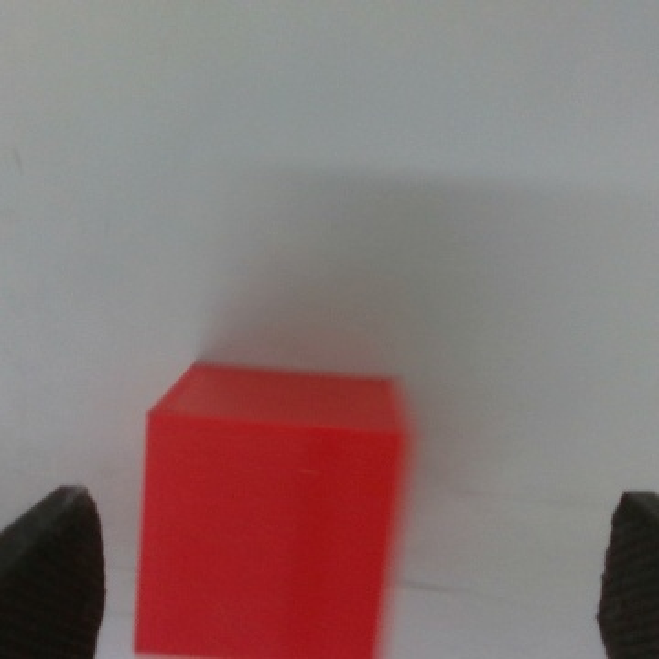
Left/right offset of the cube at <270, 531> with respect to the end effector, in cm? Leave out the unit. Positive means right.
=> -1.3
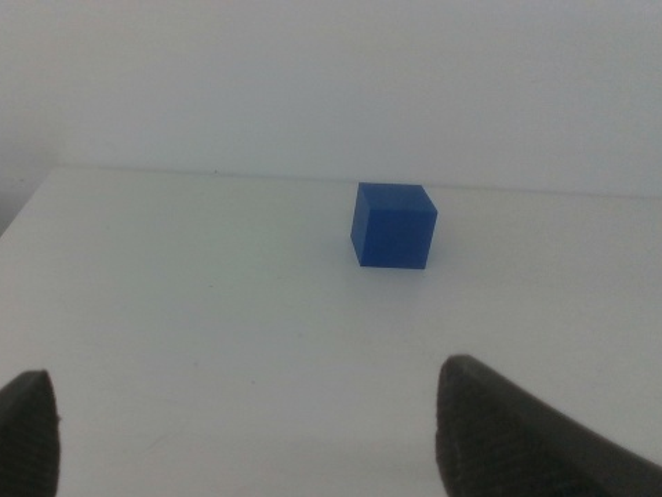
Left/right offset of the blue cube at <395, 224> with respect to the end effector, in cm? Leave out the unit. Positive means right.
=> 11.8
